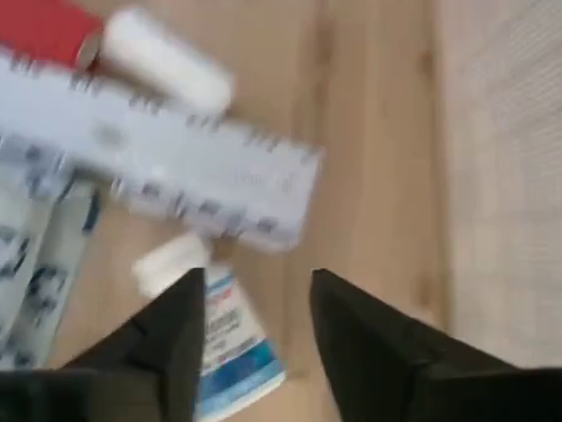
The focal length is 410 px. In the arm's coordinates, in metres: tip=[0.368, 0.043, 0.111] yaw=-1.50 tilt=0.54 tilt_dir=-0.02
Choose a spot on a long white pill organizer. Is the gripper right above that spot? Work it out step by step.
Long white pill organizer: pixel (108, 137)
Going straight down, the gripper lands at: (242, 293)
Error right in the picture ≈ -0.068 m
Error up in the picture ≈ 0.079 m
Picture right, in the arm's axes = (cos(yaw), sin(yaw)) = (cos(-1.50), sin(-1.50)) = (0.071, -0.997)
Picture up, in the arm's axes = (-sin(yaw), cos(yaw)) = (0.997, 0.071)
Move = error right × picture right + error up × picture up = -0.068 × (0.071, -0.997) + 0.079 × (0.997, 0.071) = (0.074, 0.073) m
New position = tip + move = (0.368, 0.043) + (0.074, 0.073) = (0.442, 0.116) m
Length of the move = √(0.074² + 0.073²) = 0.104 m
Lined up (within 0.02 m)? 0.104 ≥ 0.02, so no
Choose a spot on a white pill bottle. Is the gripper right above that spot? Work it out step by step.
White pill bottle: pixel (233, 350)
Going straight down, the gripper lands at: (242, 293)
Error right in the picture ≈ -0.005 m
Error up in the picture ≈ -0.025 m
Picture right, in the arm's axes = (cos(yaw), sin(yaw)) = (cos(-1.50), sin(-1.50)) = (0.071, -0.997)
Picture up, in the arm's axes = (-sin(yaw), cos(yaw)) = (0.997, 0.071)
Move = error right × picture right + error up × picture up = -0.005 × (0.071, -0.997) + (-0.025) × (0.997, 0.071) = (-0.025, 0.003) m
New position = tip + move = (0.368, 0.043) + (-0.025, 0.003) = (0.343, 0.046) m
Length of the move = √((-0.025)² + 0.003²) = 0.025 m
Lined up (within 0.02 m)? 0.025 ≥ 0.02, so no
